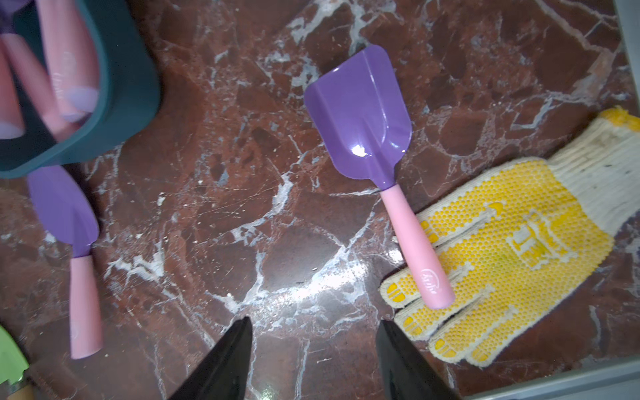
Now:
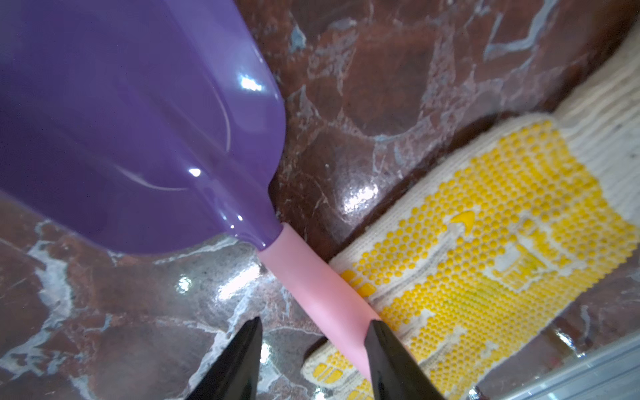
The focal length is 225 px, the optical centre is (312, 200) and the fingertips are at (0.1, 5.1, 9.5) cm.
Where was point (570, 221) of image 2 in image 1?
[562, 220]
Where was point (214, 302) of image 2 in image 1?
[347, 226]
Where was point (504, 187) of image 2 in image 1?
[520, 192]
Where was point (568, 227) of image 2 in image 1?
[564, 227]
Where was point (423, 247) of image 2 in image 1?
[470, 215]
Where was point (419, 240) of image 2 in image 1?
[468, 210]
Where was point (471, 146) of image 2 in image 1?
[500, 166]
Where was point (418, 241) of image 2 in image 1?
[467, 210]
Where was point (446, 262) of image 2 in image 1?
[483, 228]
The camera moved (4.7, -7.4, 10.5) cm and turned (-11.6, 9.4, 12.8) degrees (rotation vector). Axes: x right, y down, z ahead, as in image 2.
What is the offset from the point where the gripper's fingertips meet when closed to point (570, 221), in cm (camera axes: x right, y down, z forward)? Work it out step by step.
In image 1: (562, 220)
Lens distortion: small
Without the rotation = (562, 220) rotated by (11.6, -9.4, -12.8) degrees = (490, 129)
Parallax in y = 129 - 221 = -92 px
Pixels from centre = 129 - 200 = -71 px
Depth = (focal length * move down - pixels from centre * move ahead) / parallax = (225 * (-7.4) - (-71) * 10.5) / (-92) = (-1665 - (-745.5)) / (-92) = -919.5 / (-92) = 10.0 cm
Right of the camera = (x - centre x) * depth / focal length = (570 - 312) * 10.0 / 225 = 11.5 cm
Down from the camera = (y - centre y) * depth / focal length = (221 - 200) * 10.0 / 225 = 0.9 cm
From the fingertips = (right, down, depth) - fingertips = (11.5, 0.9, 10.0) - (0.1, 5.1, 9.5) = (11.4, -4.2, 0.5) cm
Between the fingers? no
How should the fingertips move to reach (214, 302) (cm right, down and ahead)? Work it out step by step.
In image 1: (347, 226)
Lens distortion: small
Without the rotation = (347, 226) rotated by (11.6, -9.4, -12.8) degrees = (310, 176)
Parallax in y = 176 - 302 = -126 px
Pixels from centre = 176 - 200 = -24 px
Depth = (focal length * move down - pixels from centre * move ahead) / parallax = (225 * (-7.4) - (-24) * 10.5) / (-126) = (-1665 - (-252)) / (-126) = -1413 / (-126) = 11.2 cm
Right of the camera: about -4.9 cm
Down from the camera: about 4.7 cm
From the fingertips = (right, down, depth) - fingertips = (-4.9, 4.7, 11.2) - (0.1, 5.1, 9.5) = (-5.0, -0.4, 1.7) cm
Between the fingers? no
